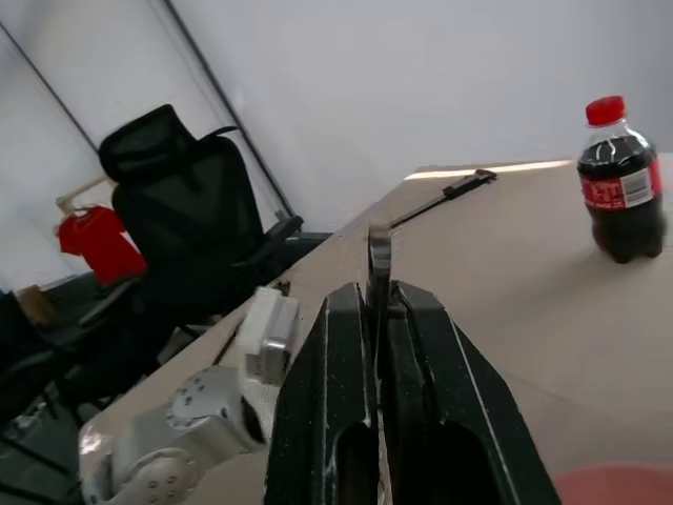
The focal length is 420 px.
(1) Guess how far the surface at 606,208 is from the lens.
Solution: Approx. 377 millimeters
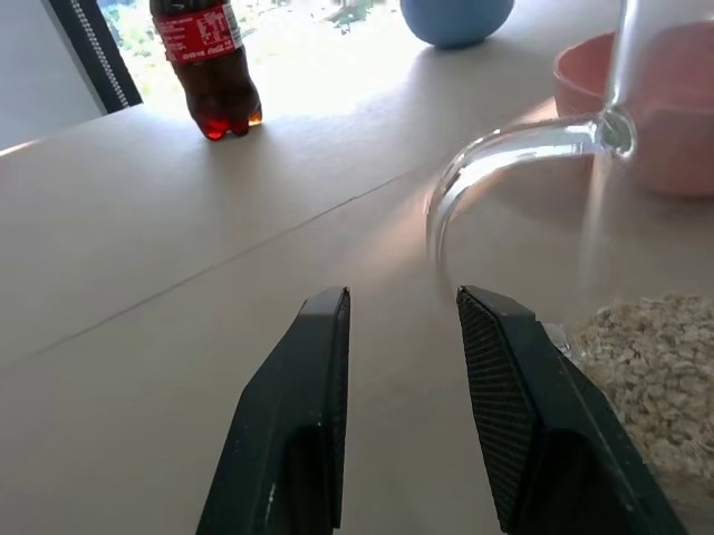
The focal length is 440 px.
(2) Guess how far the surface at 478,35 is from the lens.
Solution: Approx. 442 millimeters
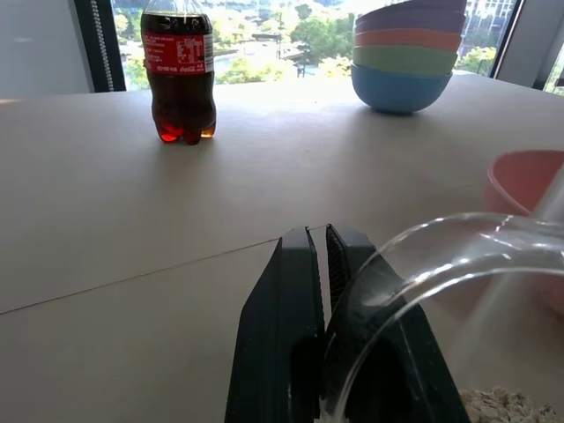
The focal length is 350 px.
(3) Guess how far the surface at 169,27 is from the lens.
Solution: Approx. 287 millimeters
